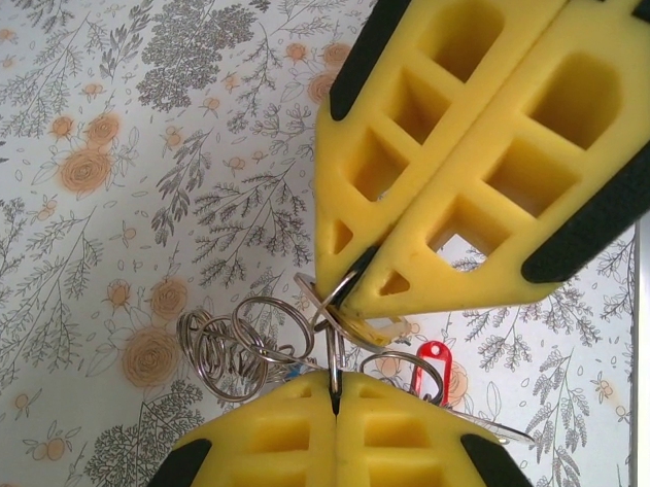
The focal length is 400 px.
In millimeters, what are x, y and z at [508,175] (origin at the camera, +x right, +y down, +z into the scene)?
(31, -12, 68)

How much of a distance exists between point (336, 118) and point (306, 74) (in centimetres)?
31.8

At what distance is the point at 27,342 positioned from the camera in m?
0.28

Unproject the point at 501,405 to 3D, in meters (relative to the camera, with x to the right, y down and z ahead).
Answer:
(0.112, 0.103, 0.251)

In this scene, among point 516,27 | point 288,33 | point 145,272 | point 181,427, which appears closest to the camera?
point 516,27

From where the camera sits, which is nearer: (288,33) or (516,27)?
(516,27)

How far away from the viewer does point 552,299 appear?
274 millimetres

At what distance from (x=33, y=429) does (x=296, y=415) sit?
0.924 ft

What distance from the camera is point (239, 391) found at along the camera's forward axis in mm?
263

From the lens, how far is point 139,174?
332 mm

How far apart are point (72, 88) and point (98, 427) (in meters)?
0.30

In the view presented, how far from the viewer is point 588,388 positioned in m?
0.25

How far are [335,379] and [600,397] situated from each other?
0.25 meters

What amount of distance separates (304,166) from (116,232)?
156 millimetres

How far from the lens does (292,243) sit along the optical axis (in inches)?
11.85

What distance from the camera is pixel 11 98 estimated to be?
372mm

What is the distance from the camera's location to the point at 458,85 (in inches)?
2.40

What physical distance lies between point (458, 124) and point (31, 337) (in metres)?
0.33

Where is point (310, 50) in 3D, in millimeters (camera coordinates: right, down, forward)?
(-13, -179, 373)

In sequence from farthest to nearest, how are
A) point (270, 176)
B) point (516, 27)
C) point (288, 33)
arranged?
point (288, 33) → point (270, 176) → point (516, 27)

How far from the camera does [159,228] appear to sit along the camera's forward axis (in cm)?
31.2

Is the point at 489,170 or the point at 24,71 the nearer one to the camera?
the point at 489,170

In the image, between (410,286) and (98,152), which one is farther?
(98,152)
